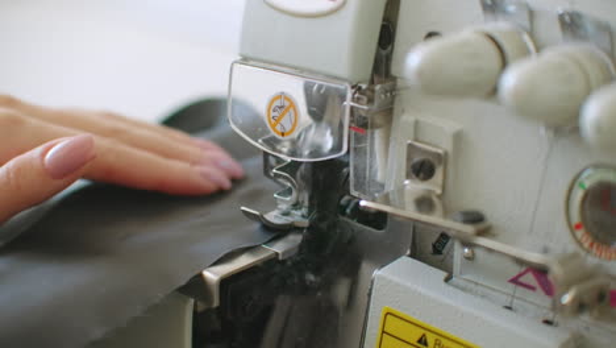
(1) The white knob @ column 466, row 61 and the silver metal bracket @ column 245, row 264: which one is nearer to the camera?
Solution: the white knob
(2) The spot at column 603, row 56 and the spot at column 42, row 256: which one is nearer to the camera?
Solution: the spot at column 603, row 56
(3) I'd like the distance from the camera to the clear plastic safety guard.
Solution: 37.1cm
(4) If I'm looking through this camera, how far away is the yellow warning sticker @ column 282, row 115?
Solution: 37.3cm
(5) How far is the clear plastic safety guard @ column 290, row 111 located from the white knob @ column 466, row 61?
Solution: 8.2cm
